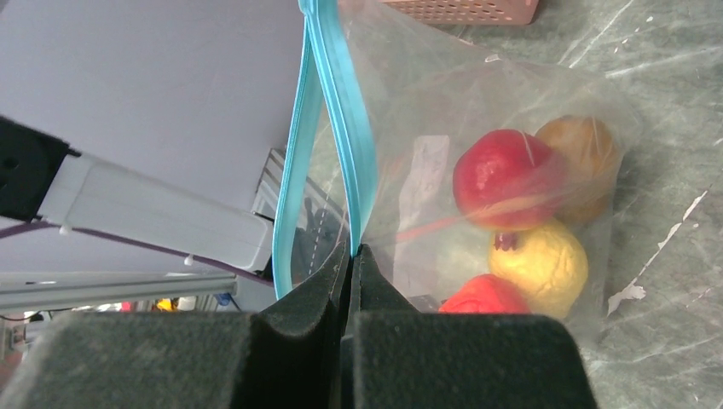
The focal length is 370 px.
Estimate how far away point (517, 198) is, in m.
0.267
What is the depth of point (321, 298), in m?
0.087
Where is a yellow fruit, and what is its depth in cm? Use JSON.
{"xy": [543, 266], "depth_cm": 25.5}
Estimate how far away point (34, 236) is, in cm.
55.7
